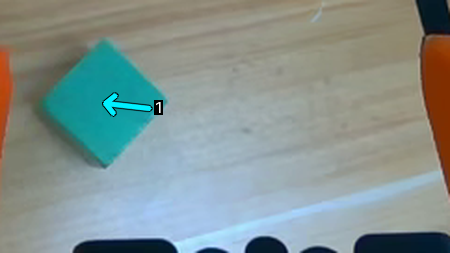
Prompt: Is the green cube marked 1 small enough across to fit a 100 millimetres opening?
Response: Yes.

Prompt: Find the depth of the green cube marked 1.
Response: Estimated at 314 millimetres.

